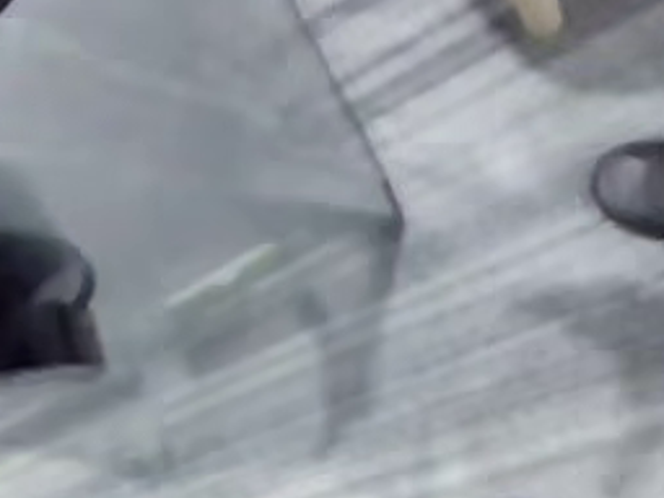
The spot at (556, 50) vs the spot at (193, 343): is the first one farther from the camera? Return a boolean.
False
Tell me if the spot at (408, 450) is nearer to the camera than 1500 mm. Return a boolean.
True
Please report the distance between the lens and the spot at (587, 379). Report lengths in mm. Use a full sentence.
Measured from the camera, the spot at (587, 379) is 607 mm away.
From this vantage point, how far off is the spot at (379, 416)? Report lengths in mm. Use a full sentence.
The range from the camera to the spot at (379, 416) is 653 mm.
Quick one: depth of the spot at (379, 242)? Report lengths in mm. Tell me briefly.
The depth at the spot at (379, 242) is 651 mm.
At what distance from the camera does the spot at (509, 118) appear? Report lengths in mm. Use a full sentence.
Seen from the camera, the spot at (509, 118) lies at a depth of 616 mm.
